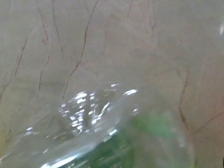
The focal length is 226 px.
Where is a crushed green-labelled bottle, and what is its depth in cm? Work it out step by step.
Position in the image: (106, 162)
Edges: (12, 144), (191, 144)
Apparent span = 191 - 12 = 179 px
Real span: about 8.4 cm
Distance = focal length * real span / apparent span = 226 * 8.4 / 179 = 10.6 cm
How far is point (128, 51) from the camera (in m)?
0.10
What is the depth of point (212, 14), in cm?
10.1
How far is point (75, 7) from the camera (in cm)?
9.3
